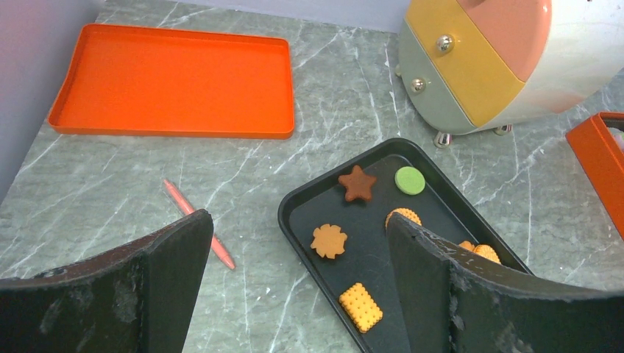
Prompt: If one were laid flat on top of the other, which could end up completely hidden from above, the orange cookie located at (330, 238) or the baking tray located at (161, 81)?
Response: The orange cookie.

Prompt: If I'm setting the baking tray located at (161, 81) down, will it need less room than the green round?
Response: No.

Prompt: To centre the green round, which direction would be counterproductive to pan, right or left?
Response: Left.

Prompt: What sign is the green round's horizontal offset from centre if rightward counts as positive, negative or positive?
Response: Positive.

